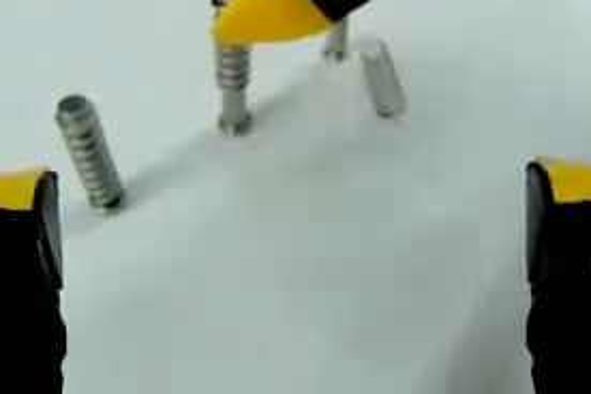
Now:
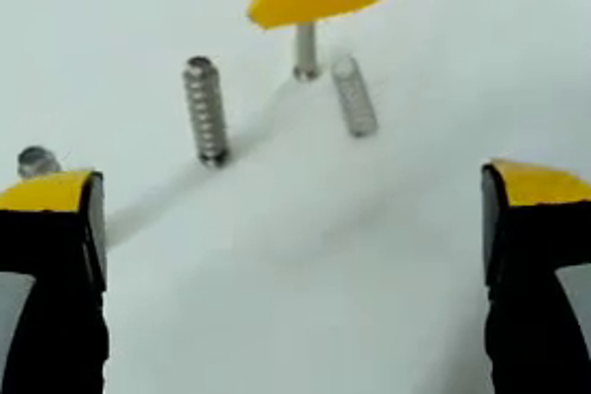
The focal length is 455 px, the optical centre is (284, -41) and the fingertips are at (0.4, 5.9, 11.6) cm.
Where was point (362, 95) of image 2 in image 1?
[391, 78]
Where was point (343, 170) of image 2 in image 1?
[367, 147]
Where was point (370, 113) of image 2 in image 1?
[398, 96]
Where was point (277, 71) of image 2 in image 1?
[304, 50]
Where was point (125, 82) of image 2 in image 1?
[149, 48]
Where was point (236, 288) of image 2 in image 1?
[252, 255]
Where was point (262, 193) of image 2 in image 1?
[282, 165]
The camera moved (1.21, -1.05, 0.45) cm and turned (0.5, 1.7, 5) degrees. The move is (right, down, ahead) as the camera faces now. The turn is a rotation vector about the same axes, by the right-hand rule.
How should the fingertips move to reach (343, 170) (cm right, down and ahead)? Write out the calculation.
Same point in image 1: (367, 147)
Lens distortion: too large to triangulate
Estimated depth: about 19.6 cm
Right of the camera: about 2.8 cm
Down from the camera: about 9.9 cm
From the fingertips = (right, down, depth) - fingertips = (2.8, 9.9, 19.6) - (0.4, 5.9, 11.6) = (2.4, 4.0, 8.0) cm
Would the fingertips close on that exact spot? no
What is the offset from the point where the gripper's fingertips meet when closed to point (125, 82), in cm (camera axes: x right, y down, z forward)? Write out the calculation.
Same point in image 1: (149, 48)
Lens distortion: too large to triangulate
Estimated depth: about 25.9 cm
Right of the camera: about -9.7 cm
Down from the camera: about 7.5 cm
From the fingertips = (right, down, depth) - fingertips = (-9.7, 7.5, 25.9) - (0.4, 5.9, 11.6) = (-10.1, 1.6, 14.3) cm
Would the fingertips close on that exact spot? no
